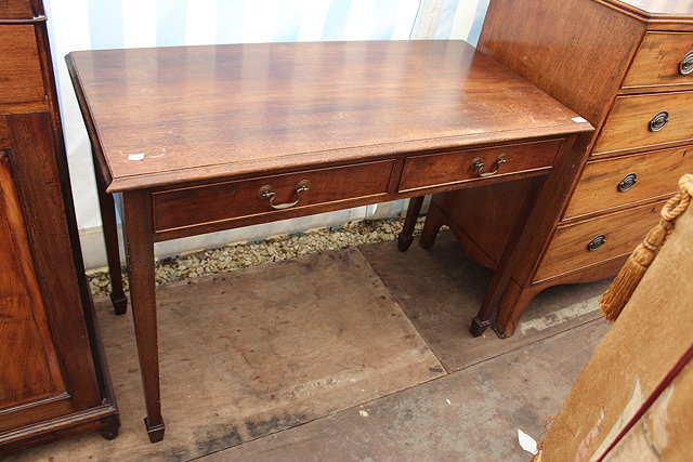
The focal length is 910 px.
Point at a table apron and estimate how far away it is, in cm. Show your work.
Location: (339, 187)
Opposite edges: (154, 216), (557, 152)
Size in the image = sqrt((557 - 154)^2 + (216 - 152)^2) = 408 px
Physical size: about 95.0 cm
Depth = focal length * physical size / size in the image = 910 * 95.0 / 408 = 211.9 cm
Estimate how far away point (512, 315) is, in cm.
292.1
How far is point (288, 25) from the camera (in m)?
2.702
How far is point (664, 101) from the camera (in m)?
2.470
